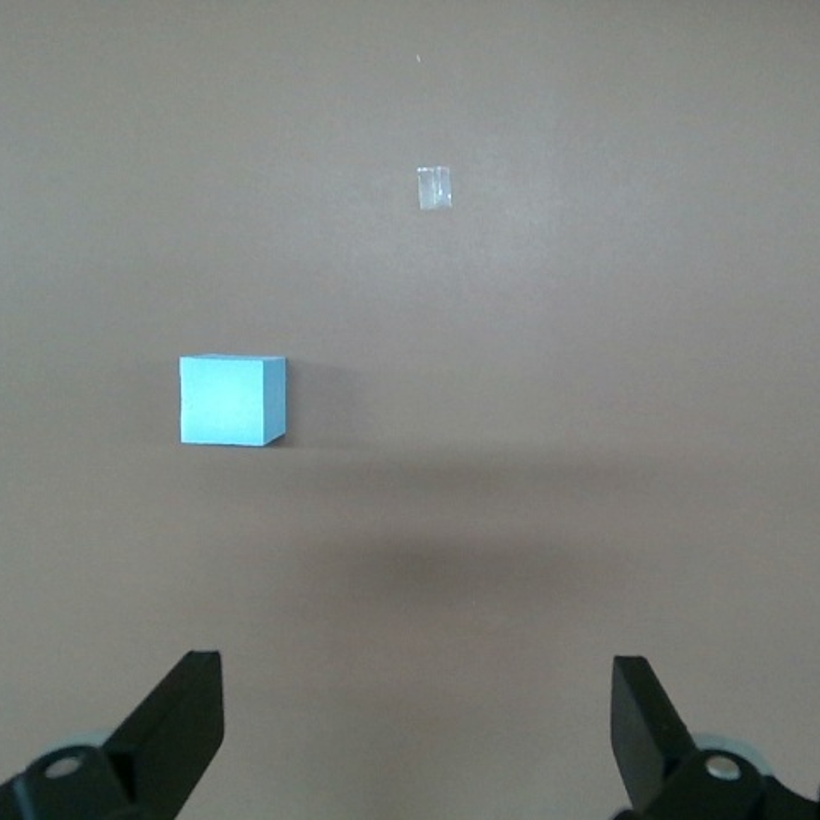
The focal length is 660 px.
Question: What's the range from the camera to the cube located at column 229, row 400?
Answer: 471 millimeters

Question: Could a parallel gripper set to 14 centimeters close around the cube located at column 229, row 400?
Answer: Yes

